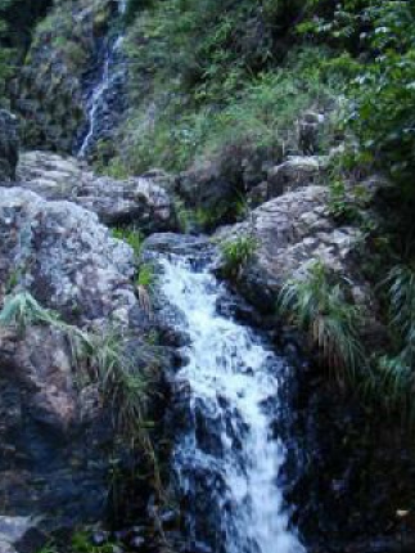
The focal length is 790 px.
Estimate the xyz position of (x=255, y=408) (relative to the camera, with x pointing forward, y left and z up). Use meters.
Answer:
(6.88, -0.42, -1.16)

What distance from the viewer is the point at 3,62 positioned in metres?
17.9

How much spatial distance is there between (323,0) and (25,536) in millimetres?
9415

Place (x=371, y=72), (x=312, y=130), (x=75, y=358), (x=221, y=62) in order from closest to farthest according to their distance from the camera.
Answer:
1. (x=75, y=358)
2. (x=371, y=72)
3. (x=312, y=130)
4. (x=221, y=62)

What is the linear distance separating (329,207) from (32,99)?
38.0 feet

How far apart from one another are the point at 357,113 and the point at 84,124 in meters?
10.1

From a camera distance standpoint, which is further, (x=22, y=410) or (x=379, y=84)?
(x=379, y=84)

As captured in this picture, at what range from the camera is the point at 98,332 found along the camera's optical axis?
6378 mm

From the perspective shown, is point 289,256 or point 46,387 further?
point 289,256

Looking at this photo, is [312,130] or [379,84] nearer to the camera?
[379,84]

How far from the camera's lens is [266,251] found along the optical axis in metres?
7.89

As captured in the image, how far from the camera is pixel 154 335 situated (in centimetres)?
682

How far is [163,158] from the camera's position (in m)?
12.9

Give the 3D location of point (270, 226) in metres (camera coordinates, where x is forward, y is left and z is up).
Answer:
(8.02, -0.64, 0.50)

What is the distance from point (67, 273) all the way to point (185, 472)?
193 centimetres

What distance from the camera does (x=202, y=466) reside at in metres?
6.48

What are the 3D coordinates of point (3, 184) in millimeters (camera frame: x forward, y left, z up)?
(10232, 2632, 1180)

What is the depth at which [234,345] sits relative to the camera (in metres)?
7.28

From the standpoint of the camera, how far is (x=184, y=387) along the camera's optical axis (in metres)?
6.77

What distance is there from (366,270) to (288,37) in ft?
20.2

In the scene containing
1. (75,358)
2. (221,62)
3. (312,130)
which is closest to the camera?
(75,358)

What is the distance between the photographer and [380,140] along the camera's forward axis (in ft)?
24.0

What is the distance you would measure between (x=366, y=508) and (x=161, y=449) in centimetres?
184
